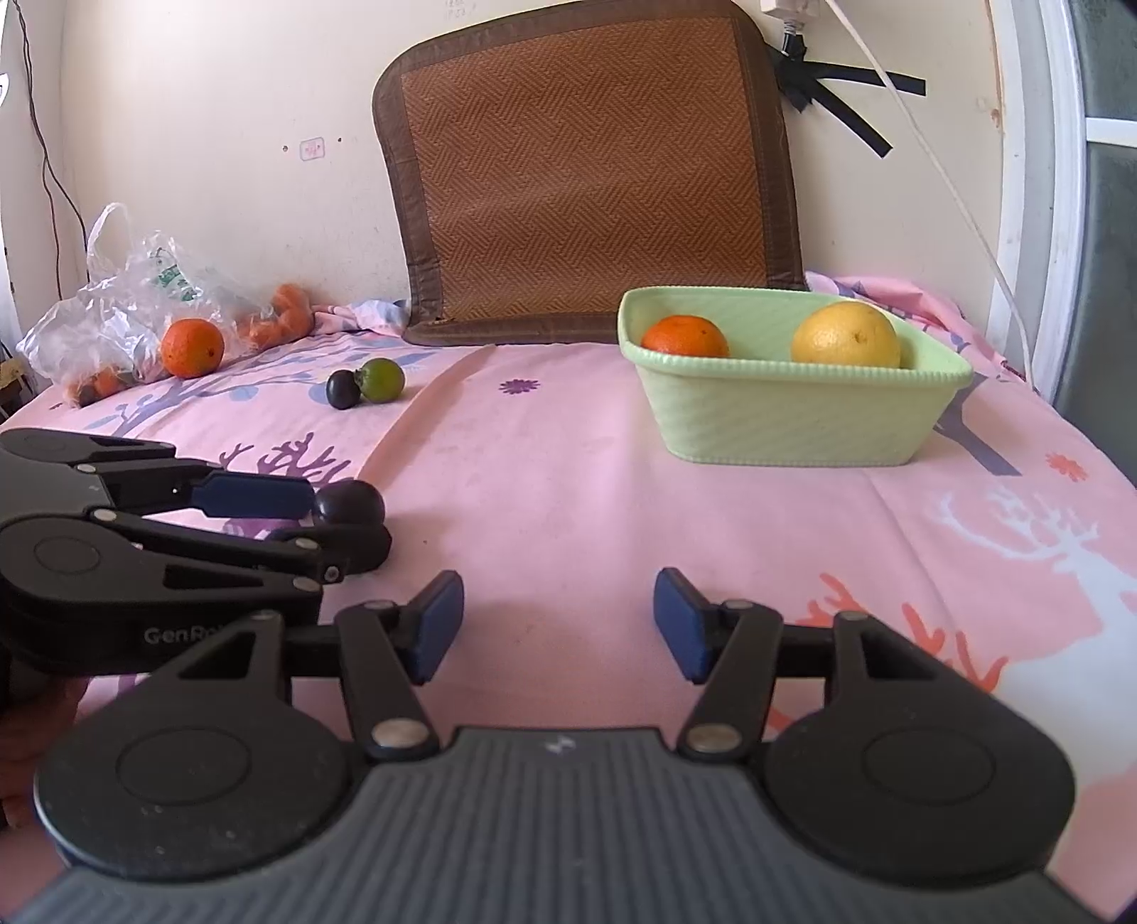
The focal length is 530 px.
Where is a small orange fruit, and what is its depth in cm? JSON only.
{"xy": [681, 335], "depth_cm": 21.7}
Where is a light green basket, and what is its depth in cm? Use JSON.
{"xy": [747, 409], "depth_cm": 20.5}
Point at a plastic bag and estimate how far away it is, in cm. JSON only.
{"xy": [160, 283], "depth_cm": 46.8}
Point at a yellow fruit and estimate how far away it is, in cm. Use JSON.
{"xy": [843, 332], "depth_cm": 23.4}
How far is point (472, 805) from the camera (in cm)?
4.4
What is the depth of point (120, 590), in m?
0.079
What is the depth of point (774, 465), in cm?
22.4
